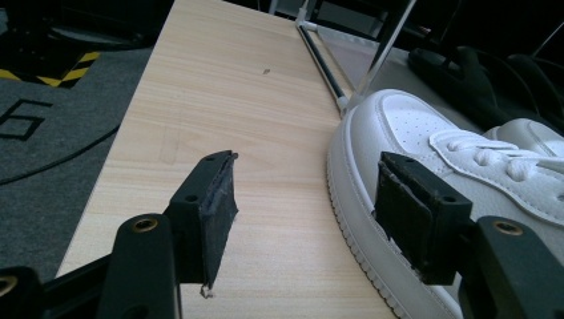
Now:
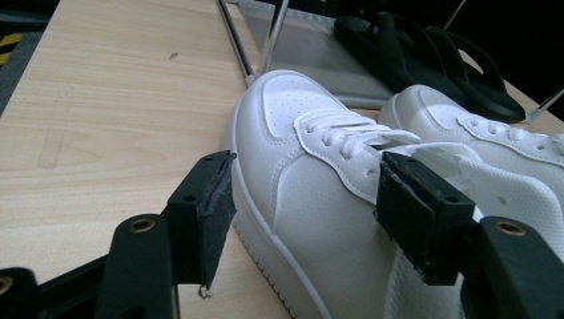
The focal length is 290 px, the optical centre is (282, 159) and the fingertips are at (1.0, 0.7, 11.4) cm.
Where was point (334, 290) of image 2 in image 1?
out of view
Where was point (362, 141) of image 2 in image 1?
[534, 164]
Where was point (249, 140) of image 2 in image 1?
[375, 154]
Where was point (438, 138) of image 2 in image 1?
out of view
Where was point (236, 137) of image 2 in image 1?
[353, 151]
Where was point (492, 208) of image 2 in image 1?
out of view
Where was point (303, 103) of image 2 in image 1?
[428, 122]
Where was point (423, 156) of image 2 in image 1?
out of view
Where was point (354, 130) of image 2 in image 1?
[505, 153]
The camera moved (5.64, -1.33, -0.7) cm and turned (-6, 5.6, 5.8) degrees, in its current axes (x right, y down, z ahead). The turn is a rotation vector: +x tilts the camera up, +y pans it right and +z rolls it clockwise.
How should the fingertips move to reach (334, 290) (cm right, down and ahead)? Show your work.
In image 1: out of view, so can't triangulate
Depth by eye: about 12.6 cm
Right of the camera = (x - centre x) * depth / focal length = (334 - 282) * 12.6 / 290 = 2.3 cm
Down from the camera = (y - centre y) * depth / focal length = (290 - 159) * 12.6 / 290 = 5.7 cm
Offset = (right, down, depth) - fingertips = (2.3, 5.7, 12.6) - (1.0, 0.7, 11.4) = (1.3, 5.0, 1.2) cm
Between the fingers? no
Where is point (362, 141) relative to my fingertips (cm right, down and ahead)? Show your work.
In image 1: (534, 164)
Lens distortion: small
Corrected for the turn = (534, 164) rotated by (6, -5.6, -5.8) degrees = (488, 112)
Parallax in x = 488 - 362 = 126 px
Pixels from centre = 488 - 282 = 206 px
Depth = (focal length * move right - pixels from centre * move ahead) / parallax = (290 * 5.64 - 206 * (-0.7)) / 126 = (1635.6 - (-144.2)) / 126 = 1779.8 / 126 = 14.1 cm
Right of the camera = (x - centre x) * depth / focal length = (362 - 282) * 14.1 / 290 = 3.9 cm
Down from the camera = (y - centre y) * depth / focal length = (141 - 159) * 14.1 / 290 = -0.9 cm
Offset = (right, down, depth) - fingertips = (3.9, -0.9, 14.1) - (1.0, 0.7, 11.4) = (2.9, -1.6, 2.7) cm
Between the fingers? no
